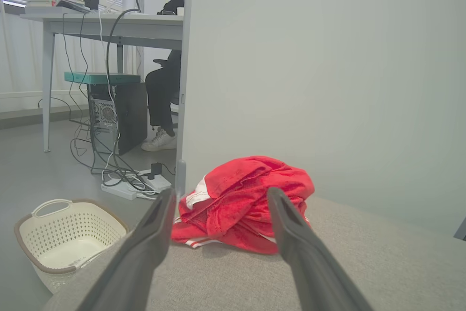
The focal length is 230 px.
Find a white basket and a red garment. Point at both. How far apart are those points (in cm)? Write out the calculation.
White basket: pixel (72, 227), depth ~ 73.6 cm
Red garment: pixel (243, 200), depth ~ 28.5 cm
Difference in the image plane ~ 53.8 cm
Depth difference = 73.6 - 28.5 = 45.1 cm
Straight-line distance = sqrt(difference in the image plane**2 + depth difference**2) = sqrt(53.8**2 + 45.1**2) = 70.2 cm
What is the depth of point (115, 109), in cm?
132.9
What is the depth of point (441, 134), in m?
0.579
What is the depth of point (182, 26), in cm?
77.4
